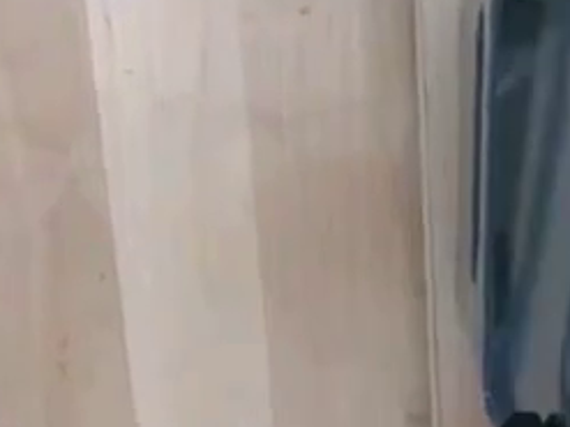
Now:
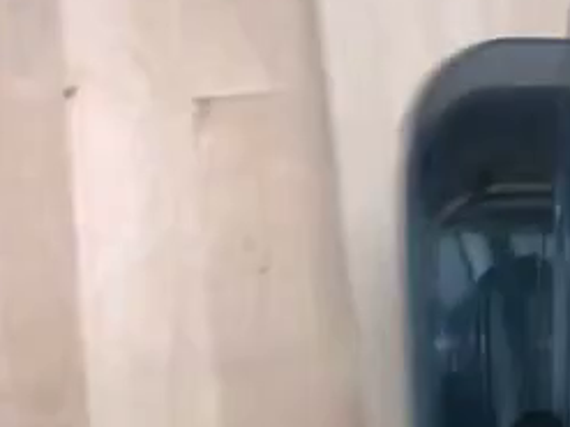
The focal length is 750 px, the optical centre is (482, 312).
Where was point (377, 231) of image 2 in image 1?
out of view
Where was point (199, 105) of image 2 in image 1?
out of view
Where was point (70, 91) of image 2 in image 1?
out of view
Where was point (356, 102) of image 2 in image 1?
out of view
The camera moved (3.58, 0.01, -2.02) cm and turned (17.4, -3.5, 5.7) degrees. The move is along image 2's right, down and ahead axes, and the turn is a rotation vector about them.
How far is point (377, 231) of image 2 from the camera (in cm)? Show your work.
Same point in image 1: out of view, so can't triangulate
Estimated depth ≈ 24.8 cm
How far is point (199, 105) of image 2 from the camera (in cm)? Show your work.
Same point in image 1: out of view, so can't triangulate
Estimated depth ≈ 29.1 cm
